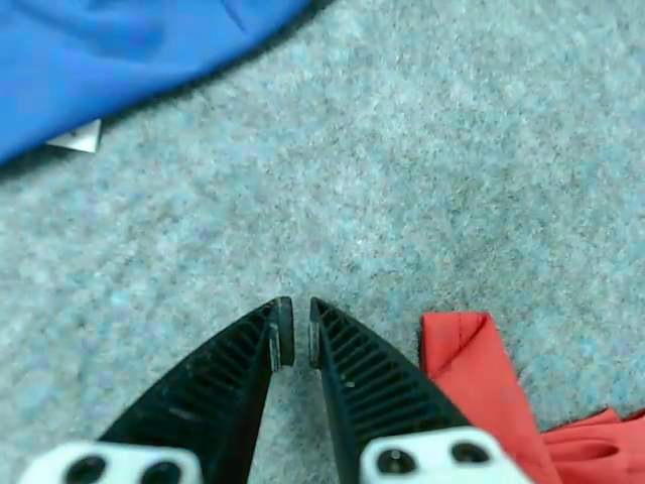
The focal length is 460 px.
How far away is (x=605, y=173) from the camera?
0.161 metres

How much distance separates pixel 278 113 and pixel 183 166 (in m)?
0.032

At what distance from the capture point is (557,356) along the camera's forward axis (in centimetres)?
15.7

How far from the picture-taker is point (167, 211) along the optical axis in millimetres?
131

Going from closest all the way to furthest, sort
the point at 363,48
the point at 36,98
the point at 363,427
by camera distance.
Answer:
1. the point at 363,427
2. the point at 36,98
3. the point at 363,48

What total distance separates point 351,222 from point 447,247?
33mm

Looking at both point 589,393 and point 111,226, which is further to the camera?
point 589,393

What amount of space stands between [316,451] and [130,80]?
0.398 feet

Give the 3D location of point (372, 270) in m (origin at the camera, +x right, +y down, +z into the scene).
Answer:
(0.019, 0.011, 0.143)

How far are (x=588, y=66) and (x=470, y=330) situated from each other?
0.100m

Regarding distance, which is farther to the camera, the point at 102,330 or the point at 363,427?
the point at 102,330

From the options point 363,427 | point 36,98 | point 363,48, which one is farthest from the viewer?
point 363,48

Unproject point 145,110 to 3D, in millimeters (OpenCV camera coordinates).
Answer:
(-46, -35, 129)

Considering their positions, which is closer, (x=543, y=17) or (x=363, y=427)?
(x=363, y=427)

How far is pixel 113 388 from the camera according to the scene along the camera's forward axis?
0.427ft

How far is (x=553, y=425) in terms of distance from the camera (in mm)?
158

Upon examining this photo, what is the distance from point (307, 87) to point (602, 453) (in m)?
0.157

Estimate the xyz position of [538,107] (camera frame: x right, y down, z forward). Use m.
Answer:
(0.076, -0.043, 0.154)

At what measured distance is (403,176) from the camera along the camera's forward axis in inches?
5.71

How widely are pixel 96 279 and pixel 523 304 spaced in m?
0.134

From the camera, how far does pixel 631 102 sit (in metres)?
0.163

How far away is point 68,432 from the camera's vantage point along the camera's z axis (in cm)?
12.9

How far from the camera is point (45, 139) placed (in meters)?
0.118
